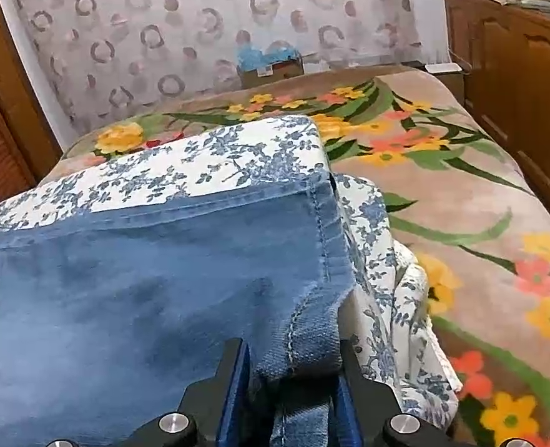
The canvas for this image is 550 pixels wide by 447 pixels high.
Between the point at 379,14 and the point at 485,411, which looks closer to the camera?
the point at 485,411

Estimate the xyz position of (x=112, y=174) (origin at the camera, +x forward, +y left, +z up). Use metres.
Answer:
(0.364, 0.162, 0.051)

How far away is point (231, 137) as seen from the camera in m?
0.36

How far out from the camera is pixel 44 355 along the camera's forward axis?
0.17 m

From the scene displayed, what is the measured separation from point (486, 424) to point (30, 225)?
49.2cm

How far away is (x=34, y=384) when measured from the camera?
5.87 inches

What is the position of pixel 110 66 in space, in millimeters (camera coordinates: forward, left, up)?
(1923, 920, 893)

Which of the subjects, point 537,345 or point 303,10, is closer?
point 537,345

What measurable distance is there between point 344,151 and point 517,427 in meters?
0.63

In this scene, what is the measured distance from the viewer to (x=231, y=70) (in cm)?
199.8

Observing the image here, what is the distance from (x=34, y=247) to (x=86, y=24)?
2084mm

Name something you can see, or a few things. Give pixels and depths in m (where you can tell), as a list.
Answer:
- bed (510,228): 0.516 m
- blue-flowered quilt (230,159): 0.320 m
- jeans (117,321)

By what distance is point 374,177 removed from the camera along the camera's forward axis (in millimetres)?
698

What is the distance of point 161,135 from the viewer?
3.752 feet

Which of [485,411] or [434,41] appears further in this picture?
[434,41]

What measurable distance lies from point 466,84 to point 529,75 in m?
0.57

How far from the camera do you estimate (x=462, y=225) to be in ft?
1.78

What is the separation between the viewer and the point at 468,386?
0.34m
